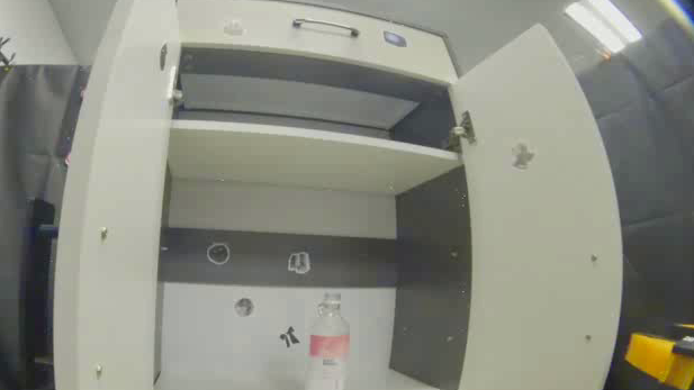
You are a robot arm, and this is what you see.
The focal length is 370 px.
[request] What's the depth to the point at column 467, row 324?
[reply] approx. 0.544 m
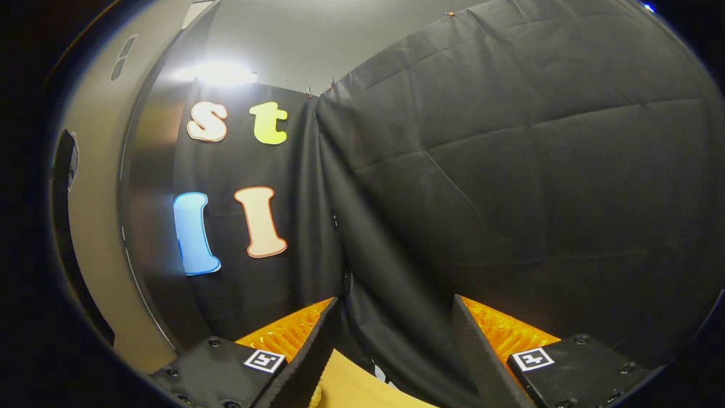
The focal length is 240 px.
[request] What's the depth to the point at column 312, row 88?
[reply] approx. 1.394 m
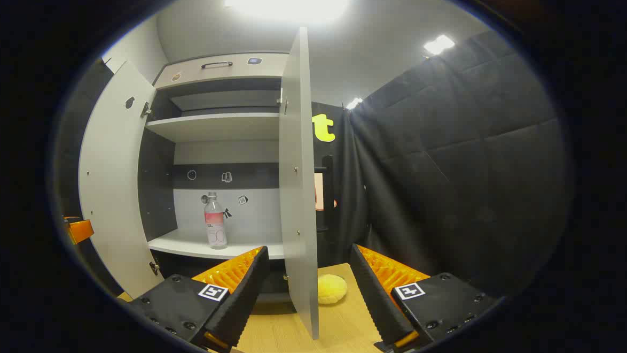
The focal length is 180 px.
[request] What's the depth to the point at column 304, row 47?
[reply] approx. 0.225 m
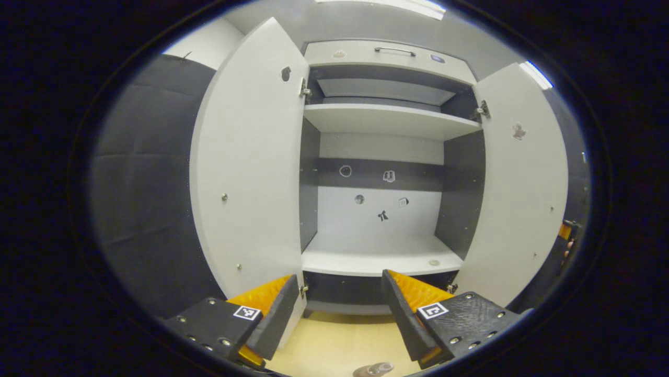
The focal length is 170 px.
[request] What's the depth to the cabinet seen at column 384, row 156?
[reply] approx. 0.596 m
